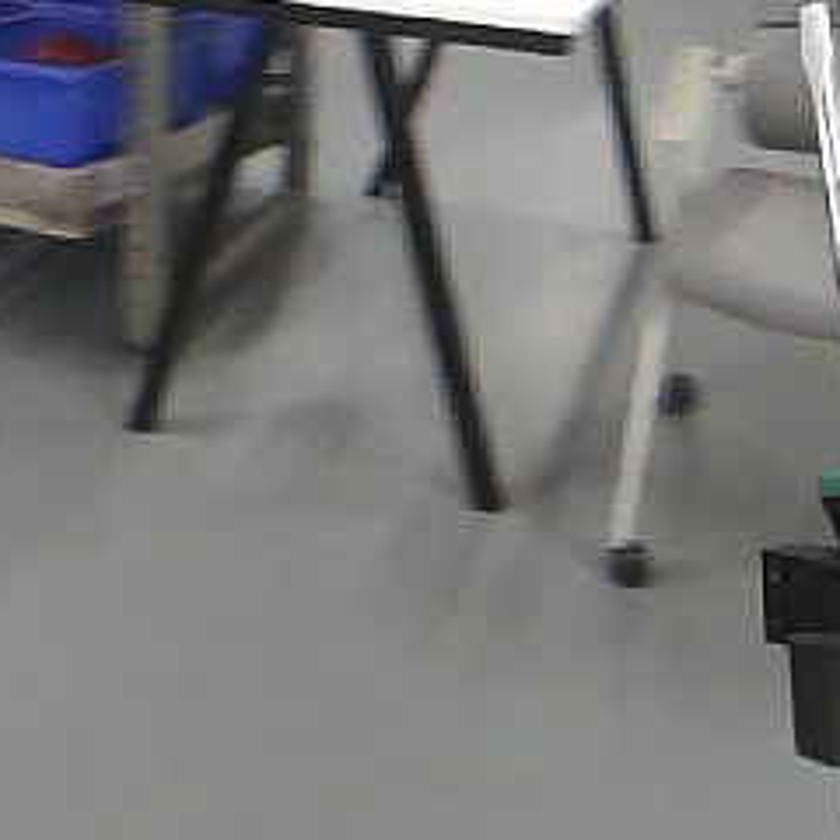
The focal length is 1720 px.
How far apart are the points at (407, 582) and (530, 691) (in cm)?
29.3
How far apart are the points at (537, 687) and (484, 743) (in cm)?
14.1
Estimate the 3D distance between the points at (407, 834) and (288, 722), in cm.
21.0
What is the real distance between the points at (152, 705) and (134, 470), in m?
0.500
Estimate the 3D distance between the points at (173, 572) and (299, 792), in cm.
46.6
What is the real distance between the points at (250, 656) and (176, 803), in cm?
28.2
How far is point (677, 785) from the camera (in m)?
1.908
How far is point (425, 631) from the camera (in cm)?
219.2
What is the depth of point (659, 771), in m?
1.924
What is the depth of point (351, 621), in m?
2.206
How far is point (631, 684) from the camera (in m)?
2.028
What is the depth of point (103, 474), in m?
2.464
